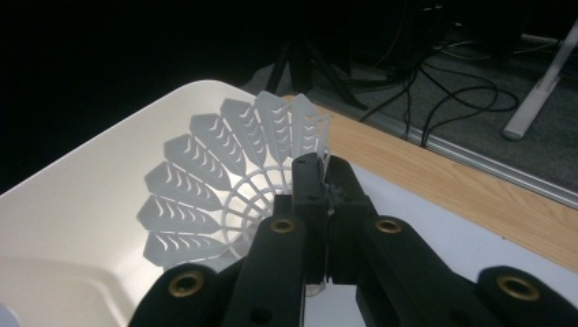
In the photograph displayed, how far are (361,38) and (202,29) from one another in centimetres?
74.8

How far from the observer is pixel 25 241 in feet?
0.859

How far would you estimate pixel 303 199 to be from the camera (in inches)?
3.17

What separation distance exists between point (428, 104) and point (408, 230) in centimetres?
153.2

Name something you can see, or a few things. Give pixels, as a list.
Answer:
- shuttlecock (225,184)

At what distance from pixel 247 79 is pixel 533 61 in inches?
58.08

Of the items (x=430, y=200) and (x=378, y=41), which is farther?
(x=378, y=41)

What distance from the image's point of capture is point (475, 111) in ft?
4.386

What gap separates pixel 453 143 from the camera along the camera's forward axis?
1220 mm

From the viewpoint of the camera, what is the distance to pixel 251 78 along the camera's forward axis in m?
1.580

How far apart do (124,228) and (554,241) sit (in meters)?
0.475

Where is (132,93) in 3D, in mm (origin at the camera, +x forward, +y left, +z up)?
(1199, 632, 284)

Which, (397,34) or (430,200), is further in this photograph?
(397,34)

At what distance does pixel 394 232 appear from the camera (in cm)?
6.9

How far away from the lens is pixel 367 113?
4.658ft

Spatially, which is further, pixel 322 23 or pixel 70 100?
pixel 322 23

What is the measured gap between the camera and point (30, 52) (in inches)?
36.45

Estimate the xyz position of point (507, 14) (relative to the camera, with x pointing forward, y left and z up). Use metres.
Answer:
(1.276, -0.952, 0.646)
